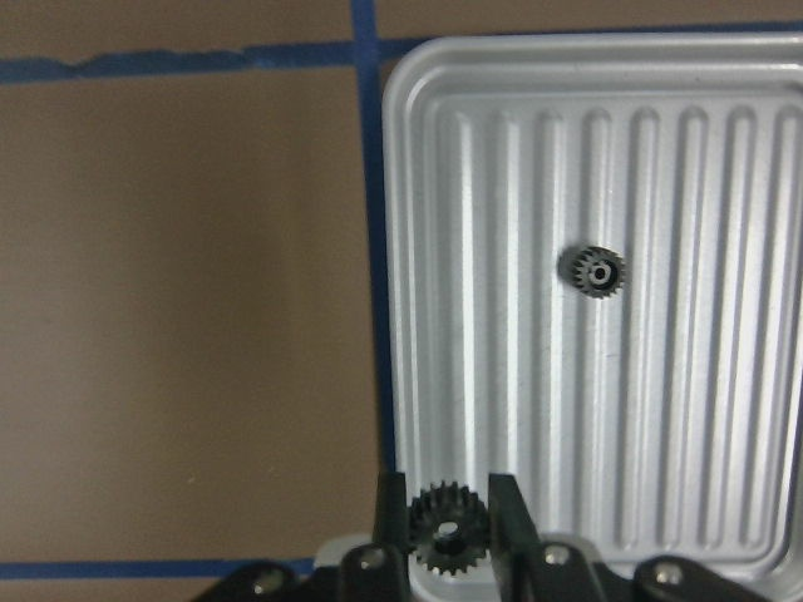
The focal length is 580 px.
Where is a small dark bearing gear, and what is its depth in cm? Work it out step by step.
Pixel: (449, 536)
Edges: (449, 485), (449, 572)
Size in the image = 572 - 485 = 87 px
True size ≈ 2.0 cm
Depth = focal length × true size / size in the image = 580 × 2.0 / 87 = 13.3 cm
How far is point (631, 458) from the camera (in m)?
0.274
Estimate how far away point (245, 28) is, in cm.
24.4
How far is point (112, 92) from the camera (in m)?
0.251
